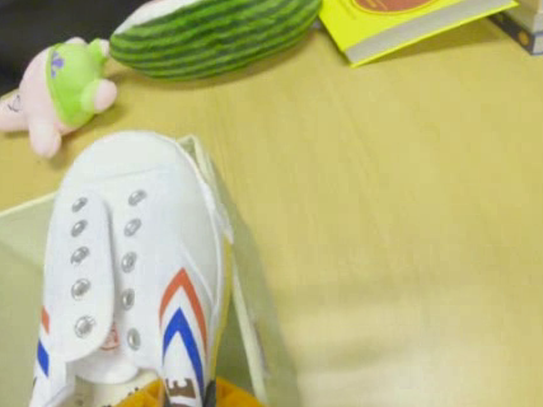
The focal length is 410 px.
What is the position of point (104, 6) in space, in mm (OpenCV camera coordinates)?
(-276, -413, 611)

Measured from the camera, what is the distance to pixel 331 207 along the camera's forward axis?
0.398m

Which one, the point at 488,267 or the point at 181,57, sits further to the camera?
the point at 181,57

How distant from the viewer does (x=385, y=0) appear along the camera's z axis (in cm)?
48.9

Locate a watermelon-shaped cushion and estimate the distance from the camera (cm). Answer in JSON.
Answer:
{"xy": [216, 23], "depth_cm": 45.5}

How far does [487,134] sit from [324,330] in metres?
0.307

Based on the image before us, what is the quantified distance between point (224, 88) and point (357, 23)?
21.7cm

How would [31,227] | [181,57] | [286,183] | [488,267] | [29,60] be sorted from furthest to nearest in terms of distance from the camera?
[29,60] → [181,57] → [286,183] → [488,267] → [31,227]

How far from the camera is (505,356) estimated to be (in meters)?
0.279

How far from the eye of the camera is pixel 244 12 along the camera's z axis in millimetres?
453

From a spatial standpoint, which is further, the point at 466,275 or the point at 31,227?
the point at 466,275

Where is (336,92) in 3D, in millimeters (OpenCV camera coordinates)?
(87, -160, 501)

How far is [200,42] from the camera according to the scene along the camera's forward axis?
474mm

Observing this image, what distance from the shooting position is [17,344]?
25.6cm

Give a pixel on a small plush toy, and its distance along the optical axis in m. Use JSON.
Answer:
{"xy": [56, 92], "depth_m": 0.484}

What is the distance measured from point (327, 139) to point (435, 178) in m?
0.131

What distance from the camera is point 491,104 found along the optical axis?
44.2 cm

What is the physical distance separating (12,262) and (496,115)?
543 mm

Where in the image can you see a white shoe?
[131,263]

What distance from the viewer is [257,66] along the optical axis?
57.0 centimetres
